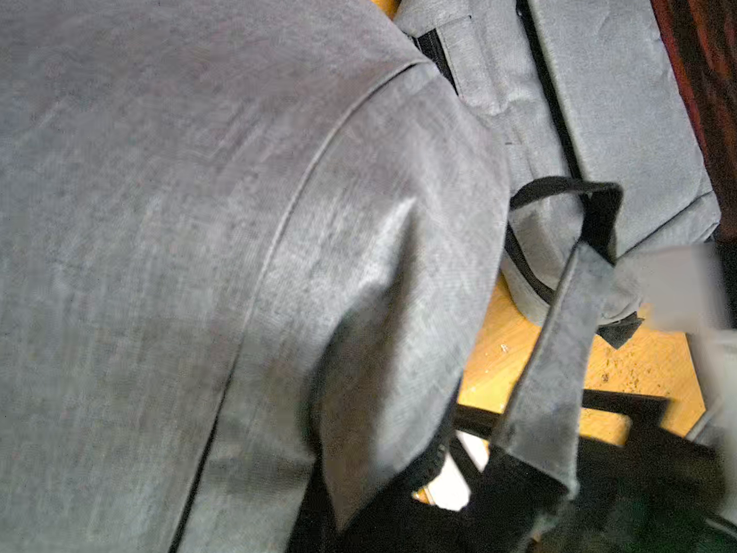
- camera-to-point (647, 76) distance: 15 inches
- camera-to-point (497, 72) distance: 11 inches
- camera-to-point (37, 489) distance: 3 inches
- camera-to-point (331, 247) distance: 3 inches
